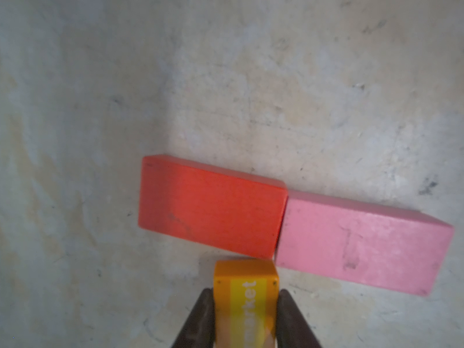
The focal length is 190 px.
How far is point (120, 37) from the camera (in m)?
0.08
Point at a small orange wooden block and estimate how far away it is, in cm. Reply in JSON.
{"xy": [245, 280], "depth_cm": 8.0}
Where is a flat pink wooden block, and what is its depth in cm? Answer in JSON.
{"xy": [361, 244], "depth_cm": 7.3}
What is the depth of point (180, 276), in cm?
10.0
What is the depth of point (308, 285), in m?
0.09
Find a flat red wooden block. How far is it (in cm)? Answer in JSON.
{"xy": [210, 207], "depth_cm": 7.6}
